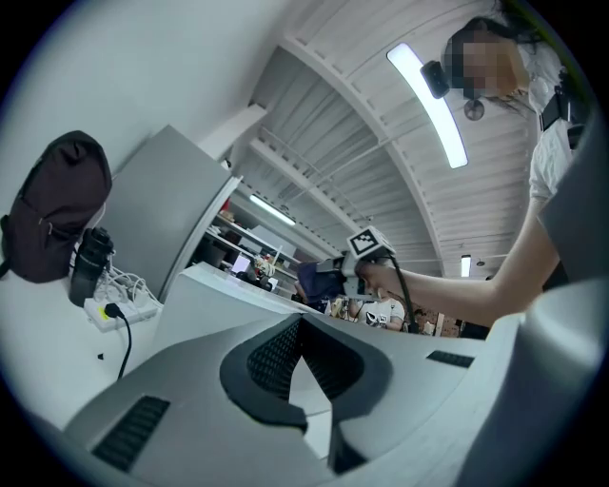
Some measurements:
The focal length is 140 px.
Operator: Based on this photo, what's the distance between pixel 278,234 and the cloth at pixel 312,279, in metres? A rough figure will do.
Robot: 4.00m
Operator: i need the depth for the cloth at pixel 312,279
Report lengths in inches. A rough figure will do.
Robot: 15in
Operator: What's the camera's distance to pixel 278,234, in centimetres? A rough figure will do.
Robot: 428cm
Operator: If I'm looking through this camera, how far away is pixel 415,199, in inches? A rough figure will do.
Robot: 66in
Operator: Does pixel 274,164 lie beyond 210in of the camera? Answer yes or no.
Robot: no
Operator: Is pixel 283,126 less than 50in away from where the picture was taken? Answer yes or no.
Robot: no
